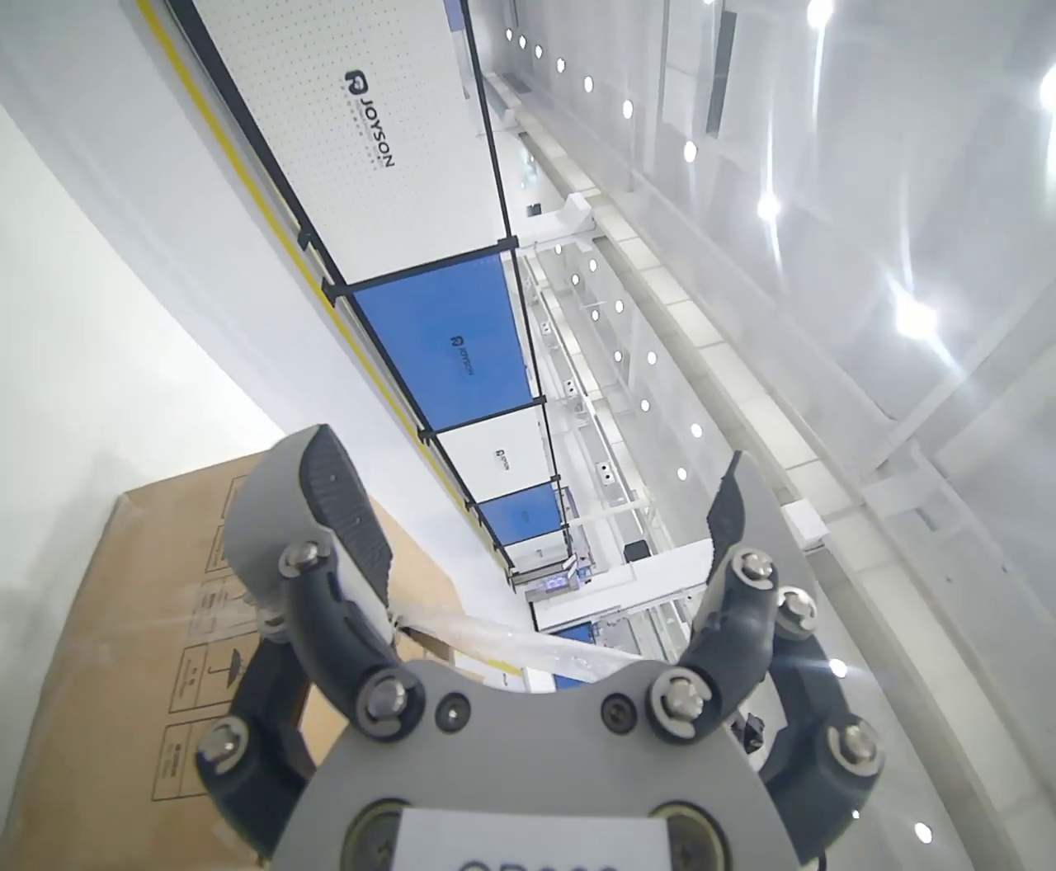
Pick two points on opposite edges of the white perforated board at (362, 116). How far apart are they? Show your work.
Real size ≈ 90.5 cm
Opposite edges: (269, 145), (461, 86)
Size in pixels = √((461 - 269)² + (145 - 86)²) = 201 px
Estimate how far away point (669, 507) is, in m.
6.96
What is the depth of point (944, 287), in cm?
348.4
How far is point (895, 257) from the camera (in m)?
3.82
